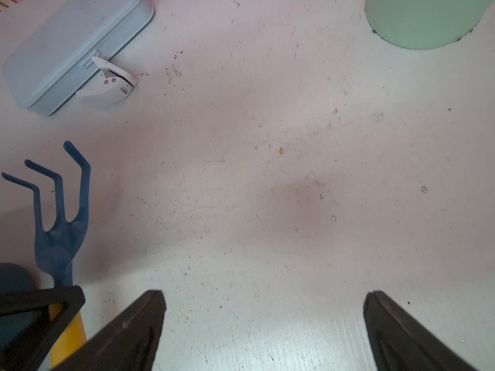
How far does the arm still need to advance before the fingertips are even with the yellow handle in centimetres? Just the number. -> 3.4
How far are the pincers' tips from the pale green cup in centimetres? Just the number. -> 24.1
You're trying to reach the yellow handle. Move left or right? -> left
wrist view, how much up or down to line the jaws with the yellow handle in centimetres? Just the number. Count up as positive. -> -8.9
